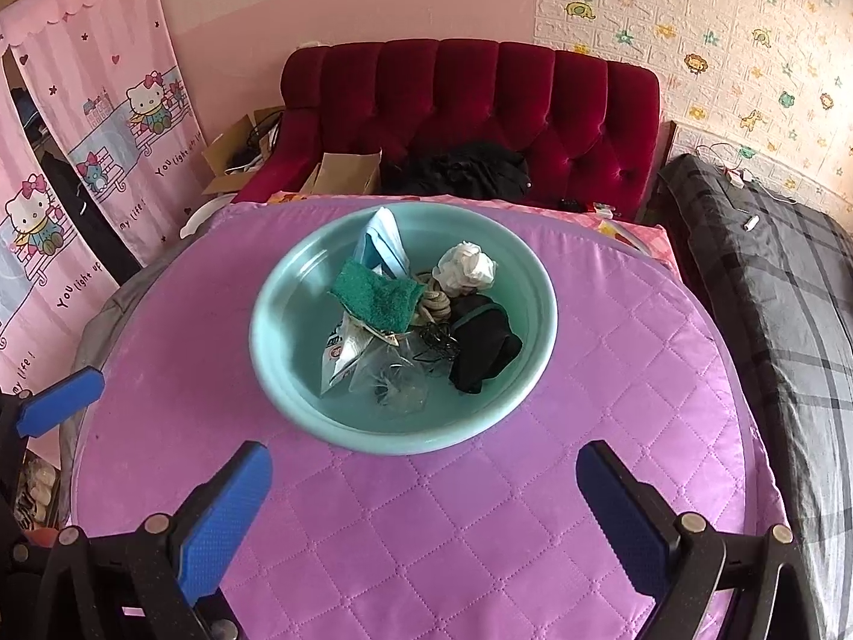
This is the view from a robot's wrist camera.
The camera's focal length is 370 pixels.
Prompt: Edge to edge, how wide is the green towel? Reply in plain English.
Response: The green towel has a width of 2.8 inches.

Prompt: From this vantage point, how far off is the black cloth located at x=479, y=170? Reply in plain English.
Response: The range from the camera to the black cloth located at x=479, y=170 is 36.7 inches.

